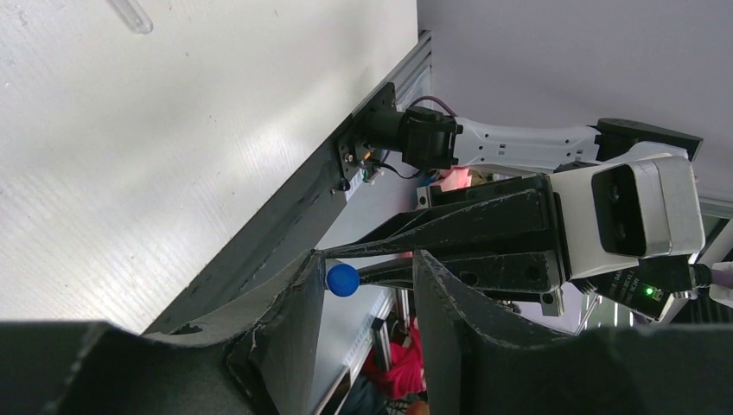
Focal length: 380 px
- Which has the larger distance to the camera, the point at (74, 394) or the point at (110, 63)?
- the point at (110, 63)
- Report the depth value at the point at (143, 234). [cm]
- 29 cm
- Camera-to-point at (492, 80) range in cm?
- 75 cm
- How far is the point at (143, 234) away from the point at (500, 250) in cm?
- 27 cm
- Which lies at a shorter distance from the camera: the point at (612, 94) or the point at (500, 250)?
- the point at (500, 250)
